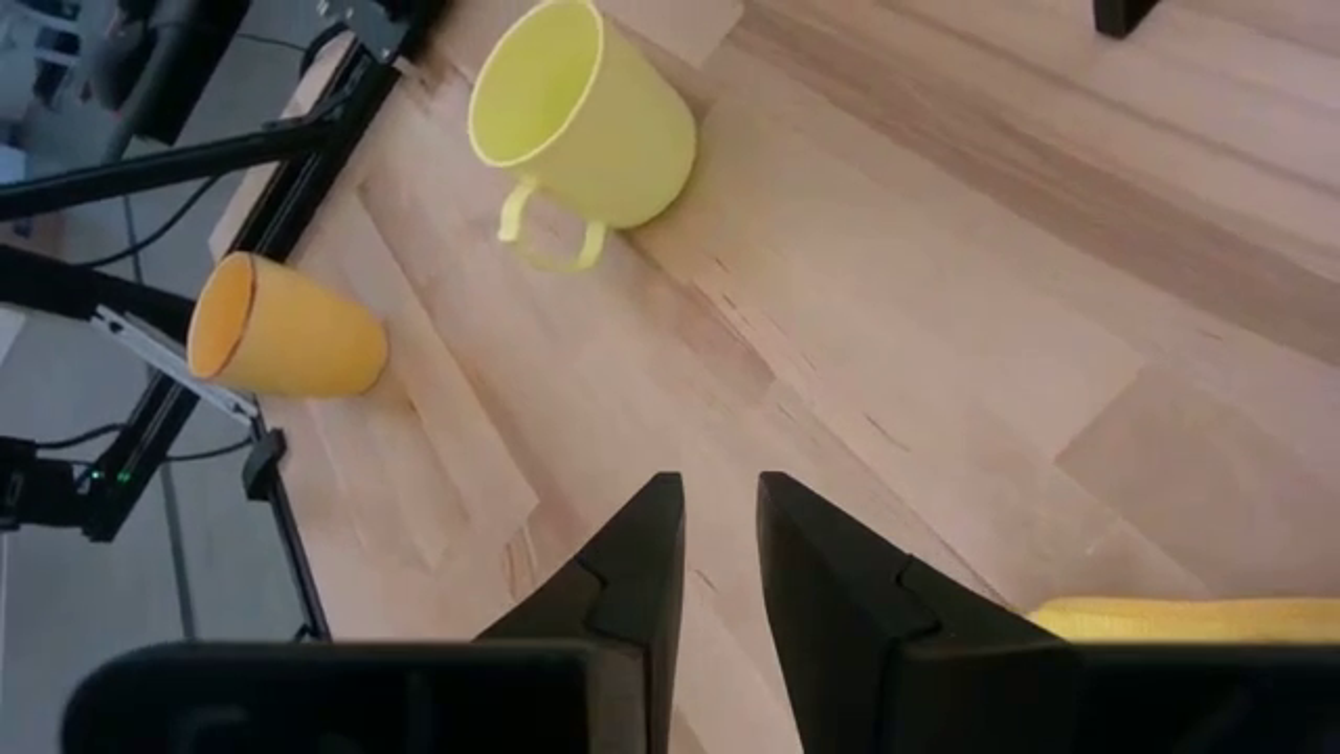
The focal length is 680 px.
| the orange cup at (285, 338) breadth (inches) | 3.1 |
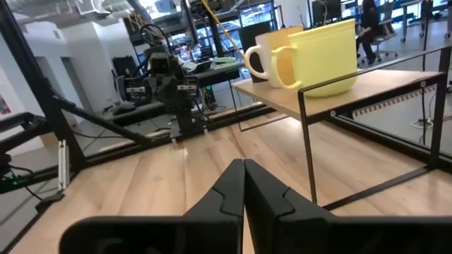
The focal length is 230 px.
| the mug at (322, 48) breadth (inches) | 2.7 |
